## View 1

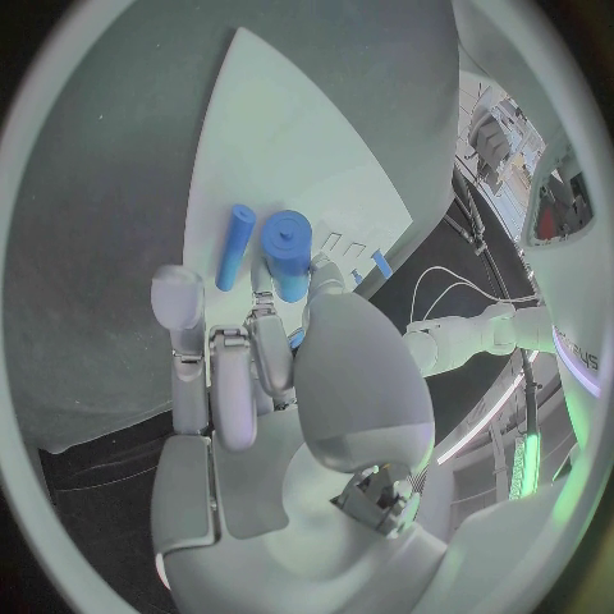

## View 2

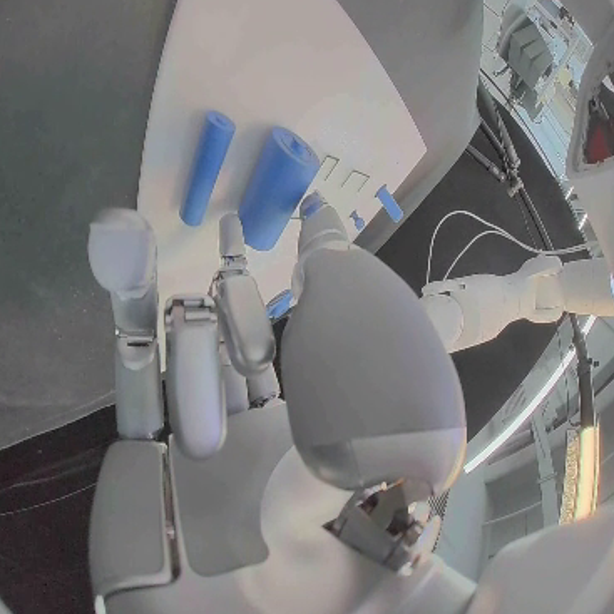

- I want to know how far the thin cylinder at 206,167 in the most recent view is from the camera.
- around 8.5 centimetres
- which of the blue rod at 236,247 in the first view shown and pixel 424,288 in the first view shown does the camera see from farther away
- pixel 424,288 in the first view shown
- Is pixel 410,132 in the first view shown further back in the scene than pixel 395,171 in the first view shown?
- no
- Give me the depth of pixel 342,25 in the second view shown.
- around 7.9 centimetres
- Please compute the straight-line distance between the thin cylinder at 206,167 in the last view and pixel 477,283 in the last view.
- around 44.7 centimetres
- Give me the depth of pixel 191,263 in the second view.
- around 15.5 centimetres
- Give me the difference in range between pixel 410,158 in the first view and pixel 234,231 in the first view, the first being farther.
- around 5.6 centimetres
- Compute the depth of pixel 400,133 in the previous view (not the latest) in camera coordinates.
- around 10.9 centimetres
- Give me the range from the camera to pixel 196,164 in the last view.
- around 8.4 centimetres
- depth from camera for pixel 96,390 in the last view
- around 20.5 centimetres
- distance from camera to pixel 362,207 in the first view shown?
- around 16.3 centimetres
